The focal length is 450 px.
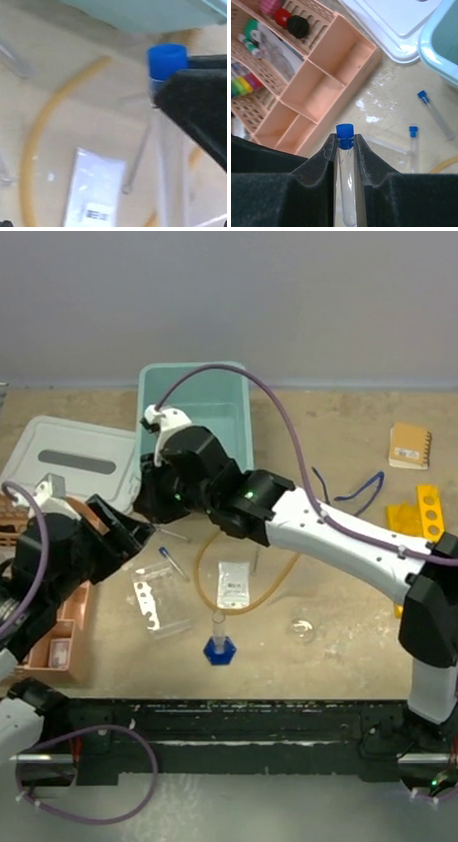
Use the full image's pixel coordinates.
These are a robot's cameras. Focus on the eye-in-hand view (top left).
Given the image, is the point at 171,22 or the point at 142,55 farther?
the point at 142,55

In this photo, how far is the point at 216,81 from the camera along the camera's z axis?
0.417 ft

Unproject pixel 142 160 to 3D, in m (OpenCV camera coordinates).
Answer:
(0.028, 0.045, 0.431)

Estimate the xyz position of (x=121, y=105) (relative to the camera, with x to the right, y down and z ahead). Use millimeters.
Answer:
(8, -7, 418)

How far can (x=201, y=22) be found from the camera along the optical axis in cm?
34.0

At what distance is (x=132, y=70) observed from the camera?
42.9 cm

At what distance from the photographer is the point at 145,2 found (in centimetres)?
32.8

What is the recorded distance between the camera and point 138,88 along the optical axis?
1.423ft

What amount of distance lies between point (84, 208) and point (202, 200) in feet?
0.544

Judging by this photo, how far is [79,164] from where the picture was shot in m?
0.379

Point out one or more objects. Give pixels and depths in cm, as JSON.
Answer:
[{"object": "white packet", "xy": [93, 207], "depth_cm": 38.4}, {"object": "held tube", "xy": [169, 159], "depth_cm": 17.5}]

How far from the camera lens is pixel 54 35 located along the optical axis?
1.229ft

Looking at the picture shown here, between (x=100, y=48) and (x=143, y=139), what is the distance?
94 mm

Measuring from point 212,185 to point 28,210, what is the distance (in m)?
0.239

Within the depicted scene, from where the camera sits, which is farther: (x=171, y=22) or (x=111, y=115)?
(x=111, y=115)

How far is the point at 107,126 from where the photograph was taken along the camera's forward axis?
1.331 feet

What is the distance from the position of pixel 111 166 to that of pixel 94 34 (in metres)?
0.117
